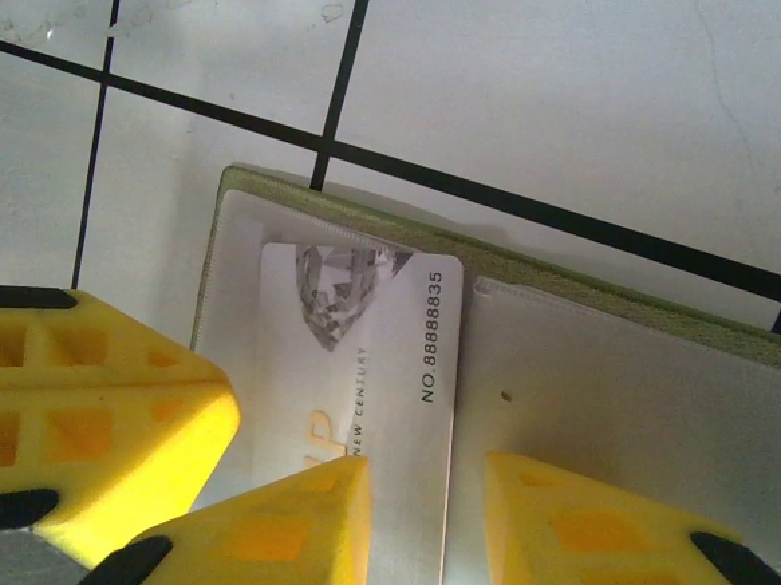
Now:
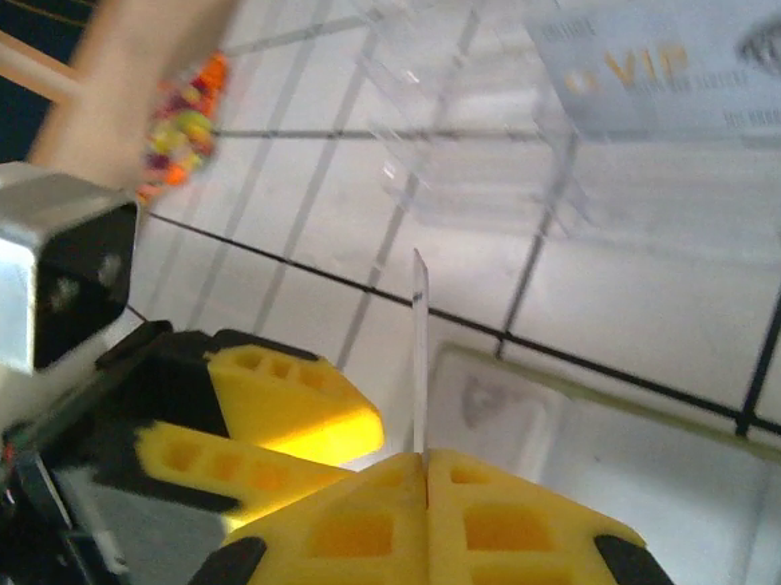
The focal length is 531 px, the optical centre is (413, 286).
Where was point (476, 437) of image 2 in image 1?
[287, 339]
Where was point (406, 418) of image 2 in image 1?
[188, 301]
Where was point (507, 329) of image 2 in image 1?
[331, 135]
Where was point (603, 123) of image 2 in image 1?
out of view
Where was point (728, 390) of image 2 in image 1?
[767, 238]
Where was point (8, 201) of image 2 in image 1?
out of view
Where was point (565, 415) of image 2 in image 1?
[438, 301]
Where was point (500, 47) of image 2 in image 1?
out of view
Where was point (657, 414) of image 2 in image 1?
[614, 292]
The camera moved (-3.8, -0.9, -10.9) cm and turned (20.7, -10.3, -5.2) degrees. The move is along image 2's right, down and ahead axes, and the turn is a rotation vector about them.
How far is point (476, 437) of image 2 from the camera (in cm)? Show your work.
Same point in image 1: (287, 339)
Lens distortion: small
With the camera's turn undone = (287, 339) rotated by (-20.7, 10.3, 5.2) degrees = (364, 536)
Disparity in x = 364 - 476 = -112 px
Pixels from centre = 364 - 413 = -49 px
Depth = (focal length * move right - pixels from centre * move ahead) / disparity = (531 * (-3.8) - (-49) * (-10.9)) / (-112) = (-2017.8 - 534.1) / (-112) = -2551.9 / (-112) = 22.8 cm
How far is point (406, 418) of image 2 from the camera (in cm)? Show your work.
Same point in image 1: (188, 301)
Lens distortion: small
With the camera's turn undone = (188, 301) rotated by (-20.7, 10.3, 5.2) degrees = (274, 480)
Disparity in x = 274 - 406 = -132 px
Pixels from centre = 274 - 413 = -139 px
Depth = (focal length * move right - pixels from centre * move ahead) / disparity = (531 * (-3.8) - (-139) * (-10.9)) / (-132) = (-2017.8 - 1515.1) / (-132) = -3532.9 / (-132) = 26.8 cm
